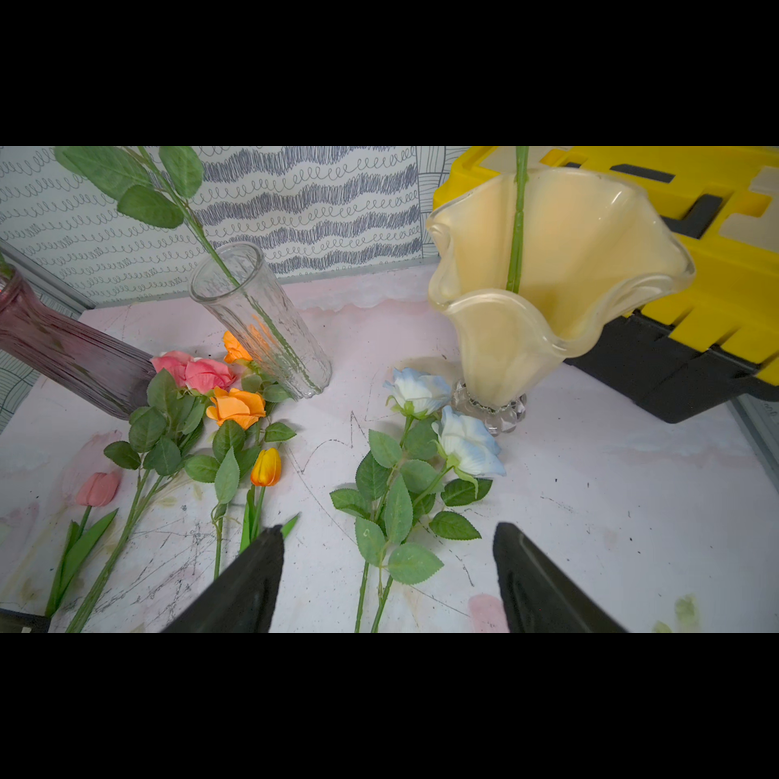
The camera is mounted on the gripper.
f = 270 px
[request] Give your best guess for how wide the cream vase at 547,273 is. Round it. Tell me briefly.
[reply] The cream vase at 547,273: about 13 cm.
